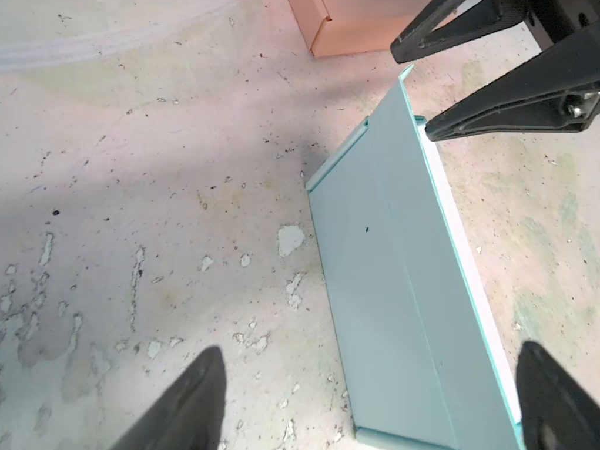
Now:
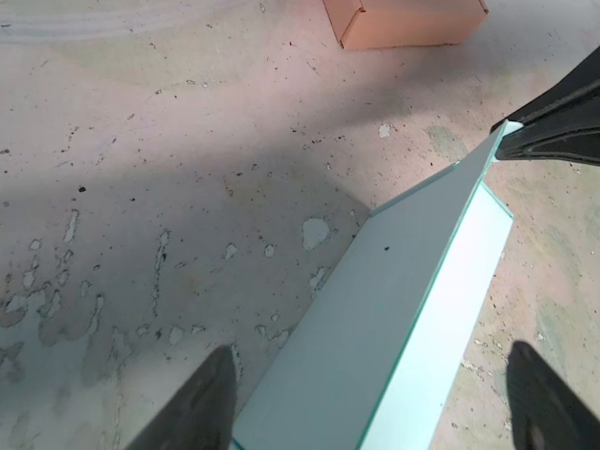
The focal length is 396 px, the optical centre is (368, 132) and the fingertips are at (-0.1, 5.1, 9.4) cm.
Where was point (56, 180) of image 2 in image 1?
[30, 205]
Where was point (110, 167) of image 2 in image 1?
[83, 188]
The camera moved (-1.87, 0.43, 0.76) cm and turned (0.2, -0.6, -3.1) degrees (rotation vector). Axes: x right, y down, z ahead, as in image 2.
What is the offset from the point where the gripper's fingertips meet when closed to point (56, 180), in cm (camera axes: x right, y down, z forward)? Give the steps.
In image 1: (30, 205)
Lens distortion: small
With the camera's turn undone = (30, 205) rotated by (-0.2, 0.6, 3.1) degrees = (33, 188)
Parallax in x = 33 - 56 = -23 px
Pixels from centre = 33 - 368 = -335 px
Depth = (focal length · move right - pixels from centre · move ahead) / parallax = (396 · (-1.87) - (-335) · 0.76) / (-23) = (-740.52 - (-254.6)) / (-23) = -485.92 / (-23) = 21.1 cm
Right of the camera ≈ -16.6 cm
Down from the camera ≈ 2.3 cm
From the fingertips = (right, down, depth) - fingertips = (-16.6, 2.3, 21.1) - (-0.1, 5.1, 9.4) = (-16.5, -2.8, 11.7) cm
Would closing now pinch that exact spot? no
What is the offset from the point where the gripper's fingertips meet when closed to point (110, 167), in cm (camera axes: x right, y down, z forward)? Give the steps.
In image 1: (83, 188)
Lens distortion: small
With the camera's turn undone = (83, 188) rotated by (-0.2, 0.6, 3.1) degrees = (87, 174)
Parallax in x = 87 - 110 = -23 px
Pixels from centre = 87 - 368 = -281 px
Depth = (focal length · move right - pixels from centre · move ahead) / parallax = (396 · (-1.87) - (-281) · 0.76) / (-23) = (-740.52 - (-213.56)) / (-23) = -526.96 / (-23) = 22.9 cm
Right of the camera ≈ -14.9 cm
Down from the camera ≈ 1.8 cm
From the fingertips = (right, down, depth) - fingertips = (-14.9, 1.8, 22.9) - (-0.1, 5.1, 9.4) = (-14.8, -3.3, 13.5) cm
Would closing now pinch that exact spot? no
